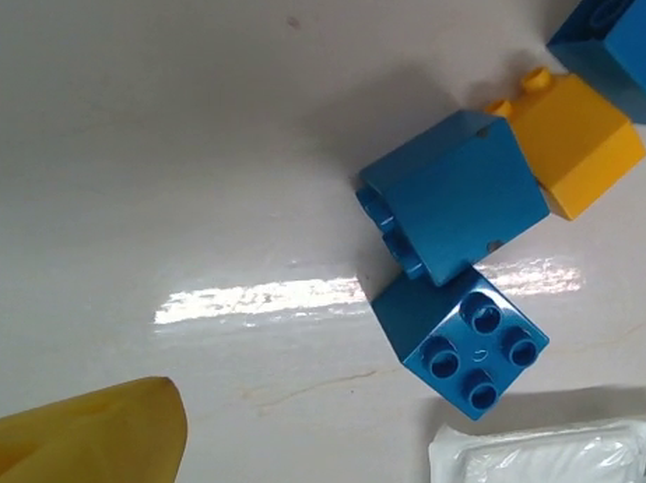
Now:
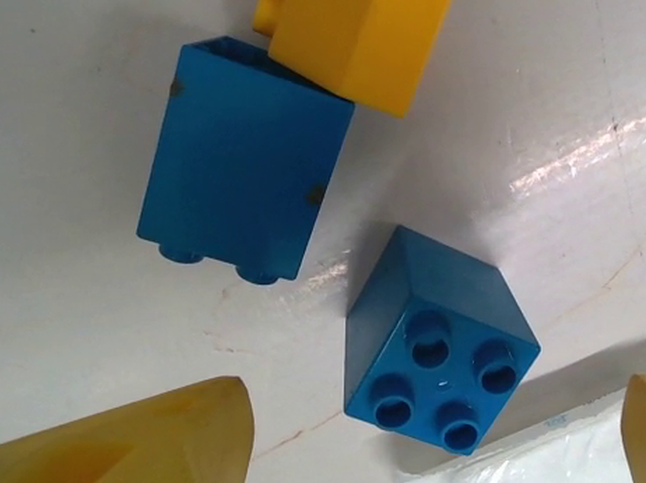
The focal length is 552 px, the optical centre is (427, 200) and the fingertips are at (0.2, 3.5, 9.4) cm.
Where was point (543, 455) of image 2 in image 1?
[541, 455]
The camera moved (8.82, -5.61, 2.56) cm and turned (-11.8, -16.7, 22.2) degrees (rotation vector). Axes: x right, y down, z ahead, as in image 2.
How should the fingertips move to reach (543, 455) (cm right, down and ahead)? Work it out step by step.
Match in image 1: (541, 455)
Lens distortion: small
Corrected for the turn = (541, 455) rotated by (11.8, 16.7, -22.2) degrees = (784, 257)
Disparity in x = 784 − 543 = 241 px
Pixels from centre = 784 − 427 = 357 px
Depth = (focal length × move right − pixels from centre × move ahead) ÷ disparity = (552 × 8.82 − 357 × 2.56) ÷ 241 = (4868.64 − 913.92) ÷ 241 = 3954.72 ÷ 241 = 16.4 cm
Right of the camera = (x − centre x) × depth ÷ focal length = (543 − 427) × 16.4 ÷ 552 = 3.4 cm
Down from the camera = (y − centre y) × depth ÷ focal length = (455 − 200) × 16.4 ÷ 552 = 7.6 cm
Offset = (right, down, depth) − fingertips = (3.4, 7.6, 16.4) − (0.2, 3.5, 9.4) = (3.2, 4.1, 7.0) cm
Between the fingers? no
